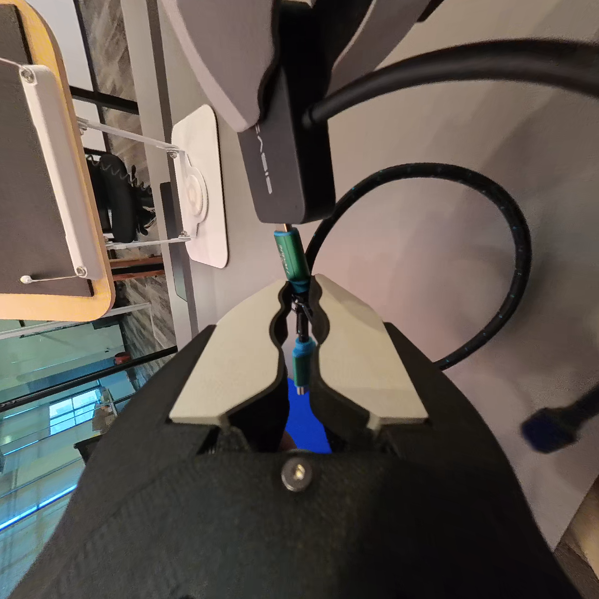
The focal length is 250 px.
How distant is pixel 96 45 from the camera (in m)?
2.968

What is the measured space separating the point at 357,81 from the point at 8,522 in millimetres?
7093

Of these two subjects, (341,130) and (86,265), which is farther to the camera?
(86,265)

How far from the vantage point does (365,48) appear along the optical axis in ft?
0.237

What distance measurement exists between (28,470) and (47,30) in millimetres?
7246

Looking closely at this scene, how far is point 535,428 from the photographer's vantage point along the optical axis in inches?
6.21

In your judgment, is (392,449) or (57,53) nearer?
(392,449)

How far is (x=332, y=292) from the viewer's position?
0.111 m

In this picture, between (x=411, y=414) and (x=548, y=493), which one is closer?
(x=411, y=414)

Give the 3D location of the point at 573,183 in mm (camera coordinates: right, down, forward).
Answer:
(136, -58, 125)

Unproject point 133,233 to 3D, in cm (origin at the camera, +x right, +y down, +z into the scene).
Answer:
(-105.3, -42.0, 159.3)

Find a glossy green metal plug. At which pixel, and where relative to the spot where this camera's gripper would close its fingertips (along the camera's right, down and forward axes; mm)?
(289, 256), offset (-5, -11, -20)

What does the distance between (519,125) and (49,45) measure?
1.340ft

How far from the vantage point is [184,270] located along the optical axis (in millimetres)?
554

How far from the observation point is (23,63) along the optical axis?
0.246 meters

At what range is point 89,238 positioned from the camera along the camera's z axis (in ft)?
0.981

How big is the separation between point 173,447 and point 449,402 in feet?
0.226

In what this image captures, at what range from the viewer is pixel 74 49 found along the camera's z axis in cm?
311.4
